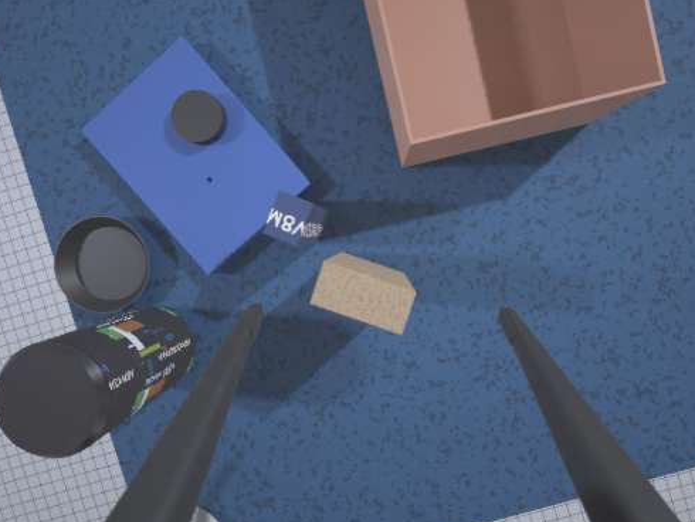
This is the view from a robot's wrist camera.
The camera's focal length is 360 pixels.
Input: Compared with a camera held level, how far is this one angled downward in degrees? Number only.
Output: 83
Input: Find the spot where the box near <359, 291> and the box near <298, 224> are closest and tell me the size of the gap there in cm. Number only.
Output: 2.4
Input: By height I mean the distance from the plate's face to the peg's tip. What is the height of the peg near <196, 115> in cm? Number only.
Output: 1.1
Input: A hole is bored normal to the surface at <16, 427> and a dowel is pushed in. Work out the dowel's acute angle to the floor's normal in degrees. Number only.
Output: 0
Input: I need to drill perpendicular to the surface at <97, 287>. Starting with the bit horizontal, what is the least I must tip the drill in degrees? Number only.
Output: 89
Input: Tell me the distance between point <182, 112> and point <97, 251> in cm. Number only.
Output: 15.1
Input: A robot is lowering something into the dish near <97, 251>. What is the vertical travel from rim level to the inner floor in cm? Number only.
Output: 1.1
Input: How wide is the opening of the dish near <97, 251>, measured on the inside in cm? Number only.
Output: 8.4
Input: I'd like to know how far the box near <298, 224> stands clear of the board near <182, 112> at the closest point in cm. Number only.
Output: 0.4
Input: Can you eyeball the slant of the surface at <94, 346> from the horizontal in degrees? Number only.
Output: 90
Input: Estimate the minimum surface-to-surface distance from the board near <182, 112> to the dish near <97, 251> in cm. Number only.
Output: 2.3
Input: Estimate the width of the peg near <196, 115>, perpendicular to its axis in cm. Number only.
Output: 4.3
